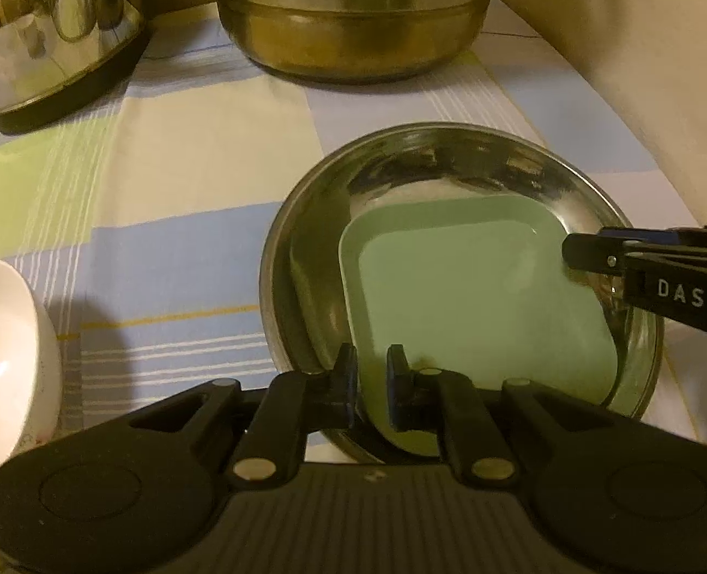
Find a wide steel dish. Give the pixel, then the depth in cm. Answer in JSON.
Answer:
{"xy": [494, 154], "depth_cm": 23.4}

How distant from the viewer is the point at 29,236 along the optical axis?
234 mm

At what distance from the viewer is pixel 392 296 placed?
21.6 centimetres

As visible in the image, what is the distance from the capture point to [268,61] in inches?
11.61

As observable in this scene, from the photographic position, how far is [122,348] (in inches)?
7.88

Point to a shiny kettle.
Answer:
(47, 13)

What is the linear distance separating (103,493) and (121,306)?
18.9 centimetres

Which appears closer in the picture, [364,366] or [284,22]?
[364,366]

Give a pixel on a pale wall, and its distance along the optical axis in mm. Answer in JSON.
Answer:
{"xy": [685, 73], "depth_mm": 226}

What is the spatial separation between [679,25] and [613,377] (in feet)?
1.022

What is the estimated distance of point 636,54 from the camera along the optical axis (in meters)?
0.273

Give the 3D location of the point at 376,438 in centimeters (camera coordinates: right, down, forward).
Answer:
(0.9, 6.3, 16.1)

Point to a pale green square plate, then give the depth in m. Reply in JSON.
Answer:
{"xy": [472, 301], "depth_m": 0.216}

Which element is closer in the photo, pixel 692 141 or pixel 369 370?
pixel 369 370

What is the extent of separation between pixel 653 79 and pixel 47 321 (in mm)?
493

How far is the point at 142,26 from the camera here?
322mm

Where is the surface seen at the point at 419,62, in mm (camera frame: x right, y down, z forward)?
(52, -181, 290)

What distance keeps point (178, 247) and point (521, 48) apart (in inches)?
15.60

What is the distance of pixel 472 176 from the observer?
239 mm

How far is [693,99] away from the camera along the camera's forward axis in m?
0.230

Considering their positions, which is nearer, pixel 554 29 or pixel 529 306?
pixel 529 306
